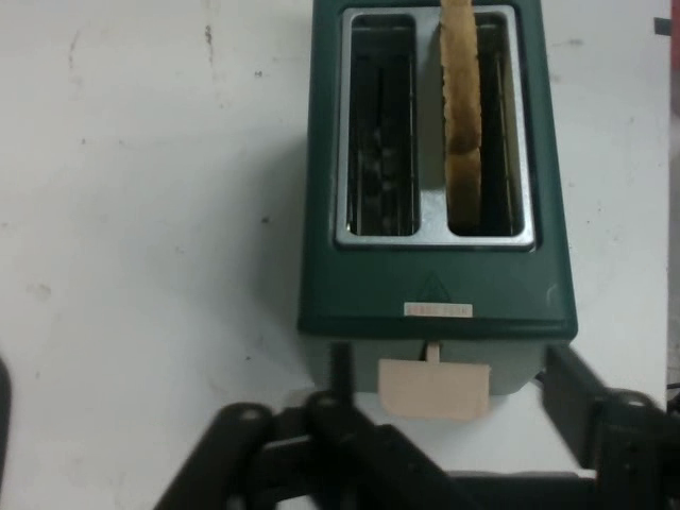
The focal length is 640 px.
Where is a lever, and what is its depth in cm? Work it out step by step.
Position in the image: (435, 388)
Edge pixels: (378, 378), (489, 384)
Size in pixels = sqrt((489 - 378)^2 + (384 - 378)^2) = 111 px
Physical size ≈ 5.2 cm
Distance from the camera = focal length * physical size / size in pixels = 640 * 5.2 / 111 = 30.0 cm
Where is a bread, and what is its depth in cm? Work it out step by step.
Position in the image: (461, 117)
Edge pixels: (443, 115), (480, 114)
Size in pixels = sqrt((480 - 443)^2 + (115 - 114)^2) = 37 px
Physical size ≈ 1.5 cm
Distance from the camera = focal length * physical size / size in pixels = 640 * 1.5 / 37 = 25.9 cm
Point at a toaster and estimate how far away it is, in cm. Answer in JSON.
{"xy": [435, 287], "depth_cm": 29.2}
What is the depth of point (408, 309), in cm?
29.0
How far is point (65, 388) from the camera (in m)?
0.448
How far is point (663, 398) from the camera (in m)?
0.426
